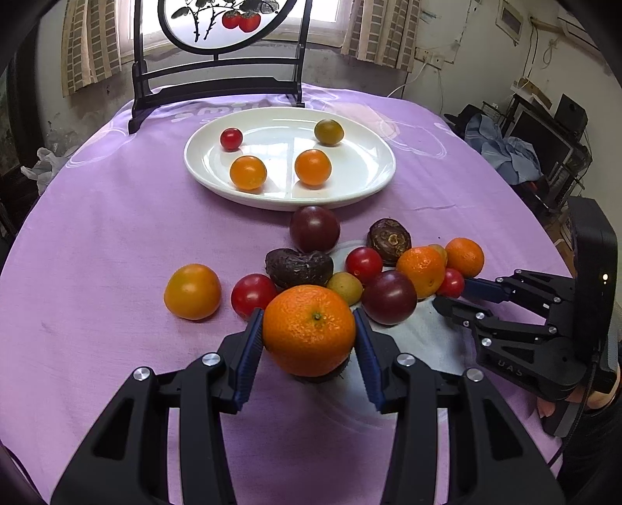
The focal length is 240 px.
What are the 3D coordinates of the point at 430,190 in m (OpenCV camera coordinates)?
(0.174, -0.092, 0.298)

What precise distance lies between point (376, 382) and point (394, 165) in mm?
242

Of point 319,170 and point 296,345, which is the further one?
point 319,170

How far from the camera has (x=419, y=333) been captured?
168mm

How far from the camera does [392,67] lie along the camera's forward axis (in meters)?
0.74

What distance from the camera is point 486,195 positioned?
324mm

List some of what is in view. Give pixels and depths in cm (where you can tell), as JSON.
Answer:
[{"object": "black-framed round screen", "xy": [218, 93], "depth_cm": 38.8}, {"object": "lone orange tomato", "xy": [193, 291], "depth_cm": 13.6}, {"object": "purple cloth", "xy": [97, 233]}, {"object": "white oval plate", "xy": [362, 183]}]

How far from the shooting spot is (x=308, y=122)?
0.34 metres

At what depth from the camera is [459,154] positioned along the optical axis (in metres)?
0.40

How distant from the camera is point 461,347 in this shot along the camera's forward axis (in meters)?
0.16

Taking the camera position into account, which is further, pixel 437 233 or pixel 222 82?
pixel 222 82

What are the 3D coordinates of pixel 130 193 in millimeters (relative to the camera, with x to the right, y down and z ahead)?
(-208, -73, 216)

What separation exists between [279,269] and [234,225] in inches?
3.25

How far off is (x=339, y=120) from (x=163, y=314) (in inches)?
13.88

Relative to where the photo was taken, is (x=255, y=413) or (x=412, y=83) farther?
(x=412, y=83)

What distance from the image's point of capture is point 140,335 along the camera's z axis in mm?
135

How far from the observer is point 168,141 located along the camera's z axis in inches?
11.40

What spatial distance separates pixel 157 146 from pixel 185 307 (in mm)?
285
